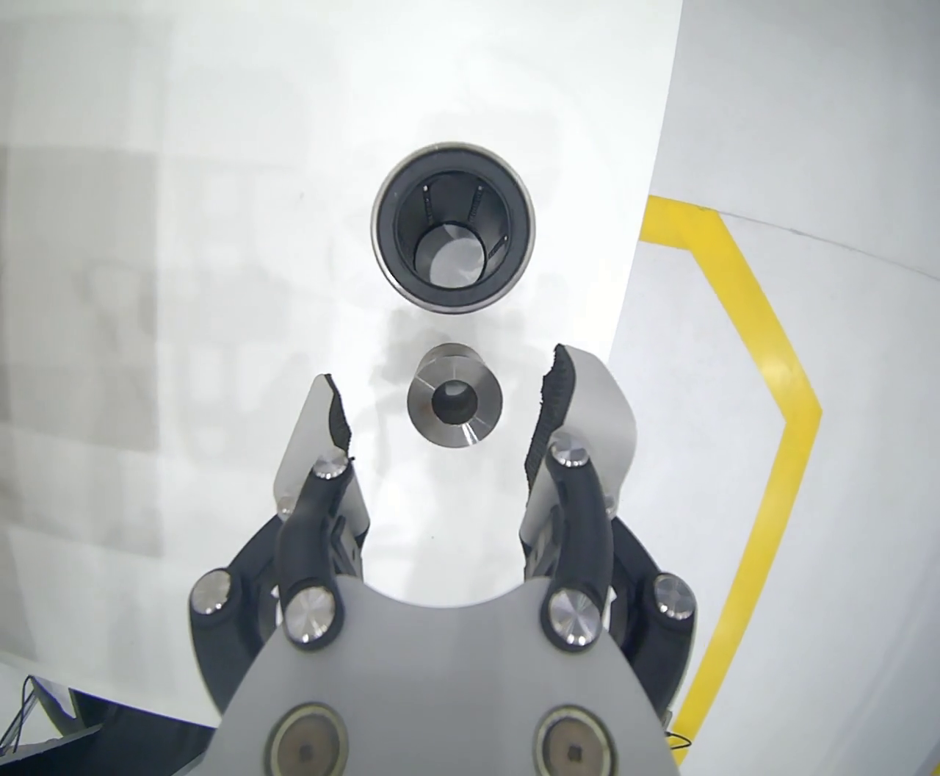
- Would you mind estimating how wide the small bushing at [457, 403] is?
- 3.7 cm
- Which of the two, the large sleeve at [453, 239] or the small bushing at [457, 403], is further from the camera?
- the large sleeve
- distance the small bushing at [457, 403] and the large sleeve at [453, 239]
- 8.5 cm
